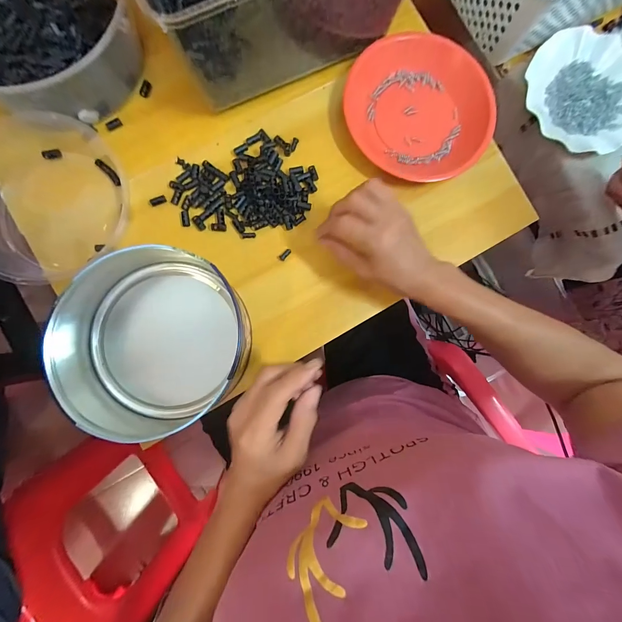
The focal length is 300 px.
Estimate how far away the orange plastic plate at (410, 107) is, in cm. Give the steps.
Edge pixels: (342, 107), (496, 107)
True size ~ 20.2 cm
Size in the image = 496 - 342 = 154 px
Depth = focal length * true size / size in the image = 300 * 20.2 / 154 = 39.4 cm
